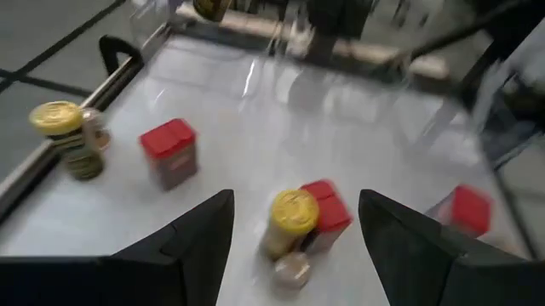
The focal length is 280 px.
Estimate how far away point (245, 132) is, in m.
0.496
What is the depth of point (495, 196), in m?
0.484
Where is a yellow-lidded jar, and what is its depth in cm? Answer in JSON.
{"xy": [294, 209], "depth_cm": 29.1}
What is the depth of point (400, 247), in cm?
7.6
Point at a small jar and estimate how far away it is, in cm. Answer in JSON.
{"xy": [55, 118], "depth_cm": 31.5}
